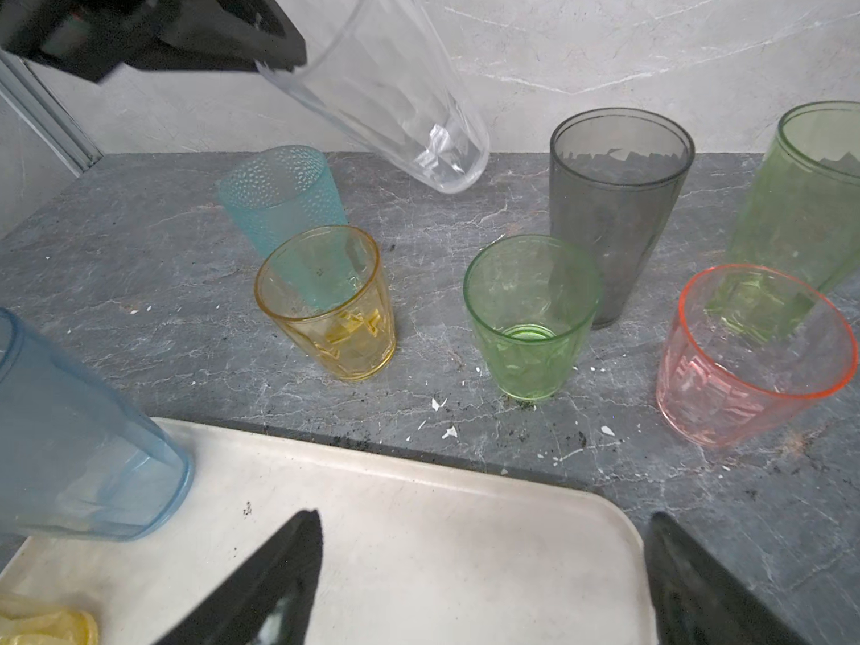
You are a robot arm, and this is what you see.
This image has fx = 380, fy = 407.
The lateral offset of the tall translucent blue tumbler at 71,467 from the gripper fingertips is 203 millimeters left.
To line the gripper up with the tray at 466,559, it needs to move 7 millimeters left.
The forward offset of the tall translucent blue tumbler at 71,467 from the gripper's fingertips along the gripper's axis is 78 millimeters.
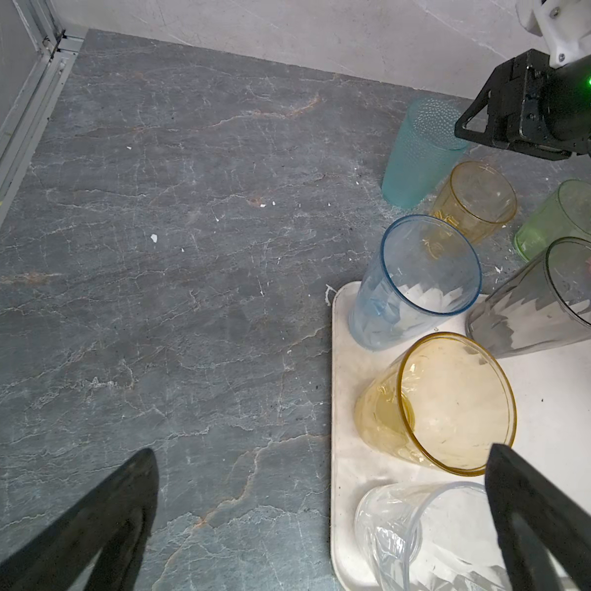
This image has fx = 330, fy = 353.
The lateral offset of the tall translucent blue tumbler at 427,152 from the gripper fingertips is 120 millimeters right.
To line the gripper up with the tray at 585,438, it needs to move 298 millimeters right.
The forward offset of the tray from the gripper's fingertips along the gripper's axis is 193 millimeters.
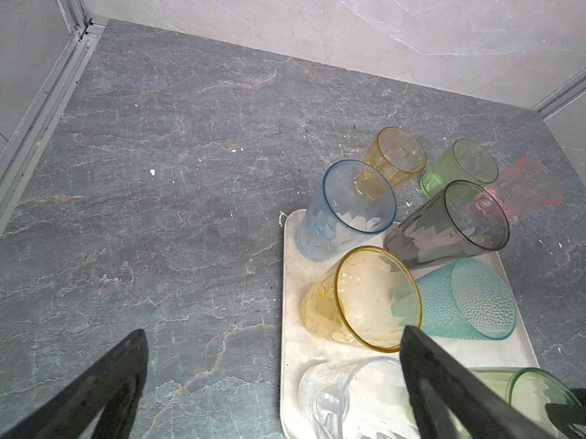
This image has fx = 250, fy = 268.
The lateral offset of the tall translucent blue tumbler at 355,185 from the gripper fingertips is 99 millimeters right.
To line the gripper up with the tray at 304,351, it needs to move 39 millimeters right.
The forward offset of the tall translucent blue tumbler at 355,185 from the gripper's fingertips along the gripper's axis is 217 millimeters.
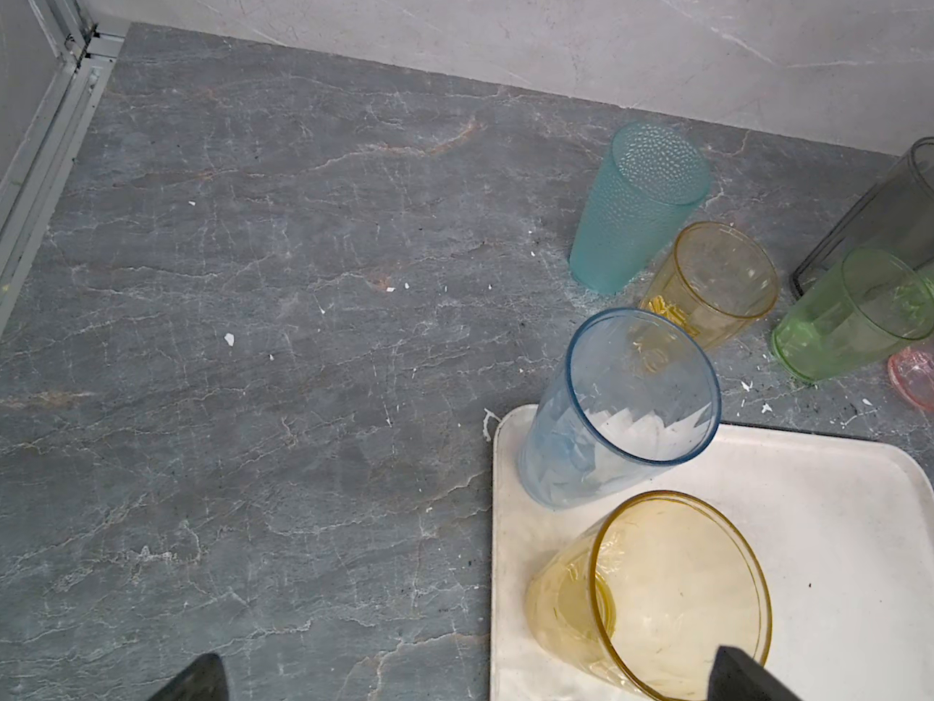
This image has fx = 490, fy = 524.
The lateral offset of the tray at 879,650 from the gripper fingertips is 307 millimeters right.
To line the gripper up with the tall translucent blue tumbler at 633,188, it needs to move 120 millimeters right.
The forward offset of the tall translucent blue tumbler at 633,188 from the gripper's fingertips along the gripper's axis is 311 millimeters.
